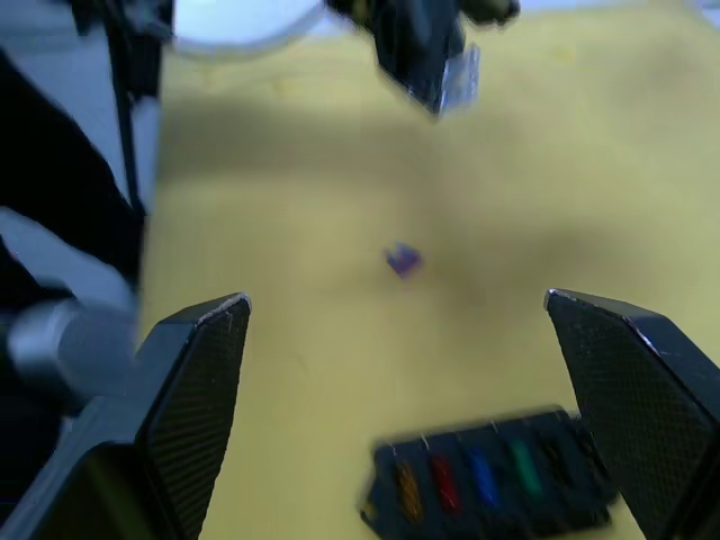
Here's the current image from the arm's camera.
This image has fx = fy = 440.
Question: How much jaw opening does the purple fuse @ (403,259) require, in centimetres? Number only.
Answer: 1.6

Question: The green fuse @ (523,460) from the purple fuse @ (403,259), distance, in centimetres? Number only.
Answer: 12.1

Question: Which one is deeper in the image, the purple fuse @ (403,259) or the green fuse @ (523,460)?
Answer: purple fuse

